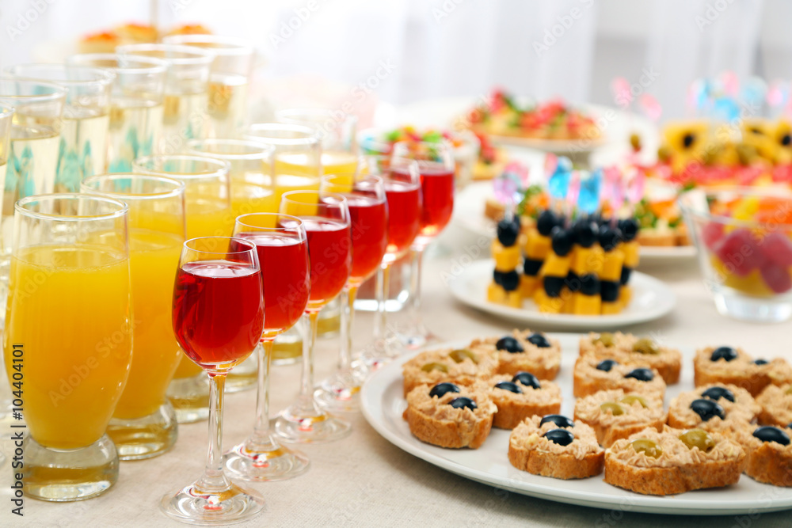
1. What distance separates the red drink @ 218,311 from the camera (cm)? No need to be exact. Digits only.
77
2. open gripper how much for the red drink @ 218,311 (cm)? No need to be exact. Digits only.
5
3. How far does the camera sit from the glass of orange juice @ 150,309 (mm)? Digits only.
860
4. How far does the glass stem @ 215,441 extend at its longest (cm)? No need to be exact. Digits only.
7
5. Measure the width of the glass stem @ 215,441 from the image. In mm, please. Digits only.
7
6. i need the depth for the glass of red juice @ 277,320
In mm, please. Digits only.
824
